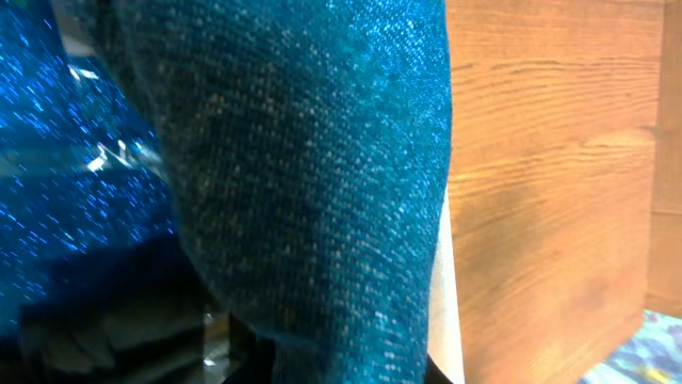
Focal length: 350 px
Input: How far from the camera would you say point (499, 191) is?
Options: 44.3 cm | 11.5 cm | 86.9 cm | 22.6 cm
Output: 44.3 cm
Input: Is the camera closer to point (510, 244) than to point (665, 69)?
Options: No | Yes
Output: Yes
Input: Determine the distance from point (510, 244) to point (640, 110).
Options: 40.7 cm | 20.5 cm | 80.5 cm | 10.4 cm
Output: 40.7 cm
